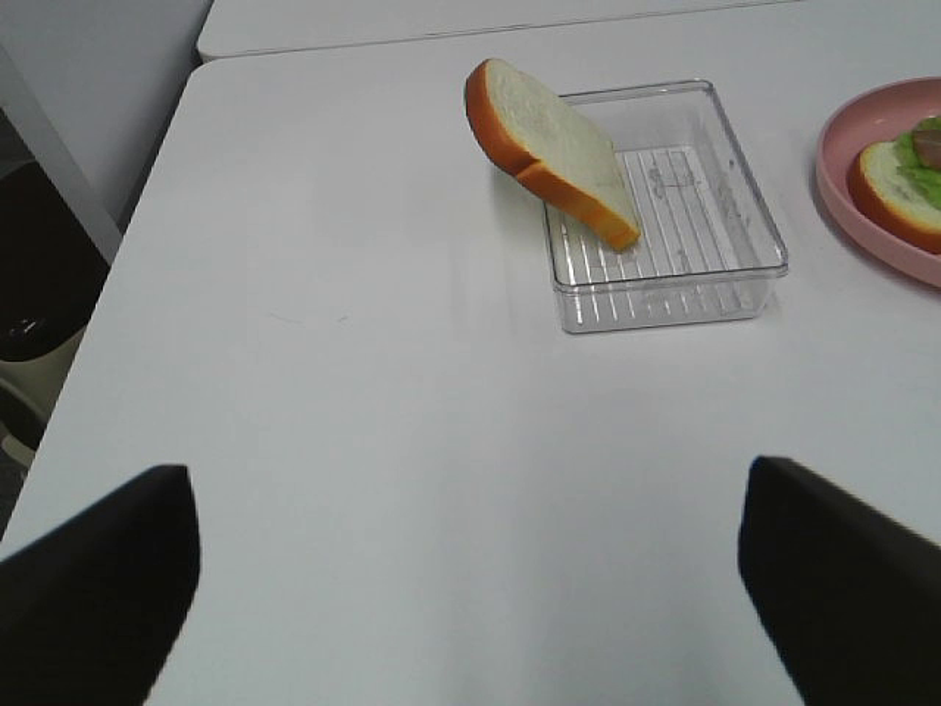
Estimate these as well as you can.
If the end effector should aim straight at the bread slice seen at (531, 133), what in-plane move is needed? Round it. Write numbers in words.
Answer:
four centimetres to the right; two centimetres up
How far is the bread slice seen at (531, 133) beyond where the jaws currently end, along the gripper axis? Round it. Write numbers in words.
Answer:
thirty-five centimetres
